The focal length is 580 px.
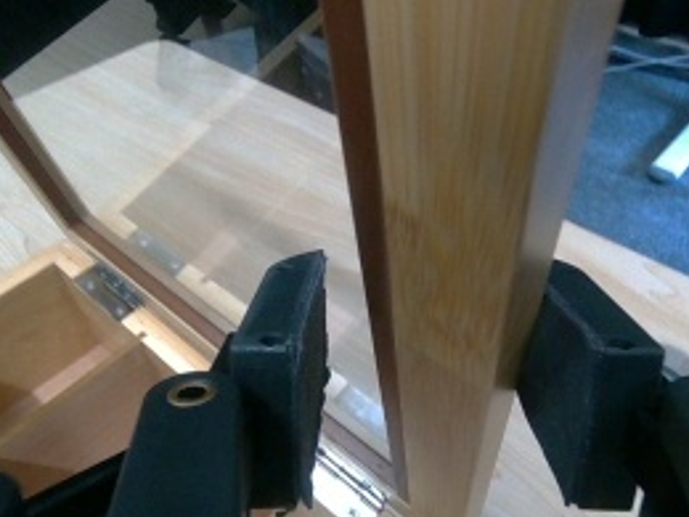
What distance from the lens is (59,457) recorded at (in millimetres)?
236

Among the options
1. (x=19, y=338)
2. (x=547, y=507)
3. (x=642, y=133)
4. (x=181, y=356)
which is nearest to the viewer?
(x=181, y=356)

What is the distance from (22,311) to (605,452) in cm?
27.1

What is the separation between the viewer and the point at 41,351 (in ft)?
0.956

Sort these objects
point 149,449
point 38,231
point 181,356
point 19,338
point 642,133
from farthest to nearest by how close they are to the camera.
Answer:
point 642,133 → point 38,231 → point 19,338 → point 181,356 → point 149,449

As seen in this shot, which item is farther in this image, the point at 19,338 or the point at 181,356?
the point at 19,338

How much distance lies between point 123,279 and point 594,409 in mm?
231

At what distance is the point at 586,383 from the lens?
0.073 metres

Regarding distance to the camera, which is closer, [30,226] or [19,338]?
[19,338]

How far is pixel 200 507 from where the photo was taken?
0.052 meters

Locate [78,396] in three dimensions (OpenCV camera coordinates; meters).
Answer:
(-0.105, 0.054, 0.228)

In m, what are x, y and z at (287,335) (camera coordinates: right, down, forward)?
(-0.007, 0.010, 0.076)

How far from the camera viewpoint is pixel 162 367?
0.237 meters

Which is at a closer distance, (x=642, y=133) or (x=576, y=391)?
(x=576, y=391)

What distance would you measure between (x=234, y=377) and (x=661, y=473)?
2.11 inches

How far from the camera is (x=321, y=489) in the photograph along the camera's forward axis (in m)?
0.195

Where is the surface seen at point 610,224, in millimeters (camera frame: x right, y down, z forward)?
(601, -77, 1279)

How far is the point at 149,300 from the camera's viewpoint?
252 millimetres

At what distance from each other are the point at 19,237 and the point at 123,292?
184 millimetres

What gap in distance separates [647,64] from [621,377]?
196.6cm

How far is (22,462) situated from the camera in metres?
0.220

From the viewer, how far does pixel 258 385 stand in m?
0.073

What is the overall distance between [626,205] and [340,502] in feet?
4.330
